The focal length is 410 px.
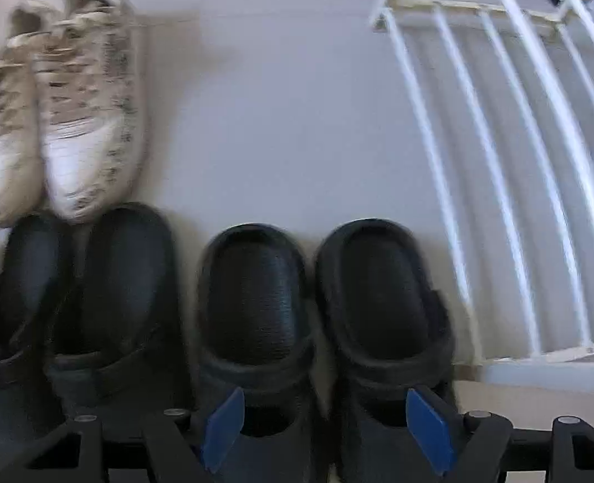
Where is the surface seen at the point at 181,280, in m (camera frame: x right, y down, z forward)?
(-0.109, 0.035, 0.376)

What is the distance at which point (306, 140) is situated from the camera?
404 mm

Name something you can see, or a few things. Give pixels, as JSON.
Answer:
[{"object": "black clogs", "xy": [336, 298]}]

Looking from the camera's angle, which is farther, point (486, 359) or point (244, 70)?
point (244, 70)

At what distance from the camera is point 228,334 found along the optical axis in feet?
1.031

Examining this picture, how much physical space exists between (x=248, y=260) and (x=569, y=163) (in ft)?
1.230

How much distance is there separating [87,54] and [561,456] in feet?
1.492

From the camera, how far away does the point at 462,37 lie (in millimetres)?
432

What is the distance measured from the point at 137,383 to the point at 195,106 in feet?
0.931

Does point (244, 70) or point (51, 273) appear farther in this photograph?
point (244, 70)

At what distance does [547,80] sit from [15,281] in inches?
19.09

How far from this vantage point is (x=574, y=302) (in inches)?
14.10

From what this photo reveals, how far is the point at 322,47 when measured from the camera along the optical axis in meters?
0.432

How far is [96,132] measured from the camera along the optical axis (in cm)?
36.4

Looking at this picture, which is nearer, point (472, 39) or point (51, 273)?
point (51, 273)

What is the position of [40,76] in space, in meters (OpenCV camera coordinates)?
(-0.258, -0.173, 0.330)

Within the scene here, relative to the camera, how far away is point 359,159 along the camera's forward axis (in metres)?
0.399

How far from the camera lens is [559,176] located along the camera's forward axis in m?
0.393
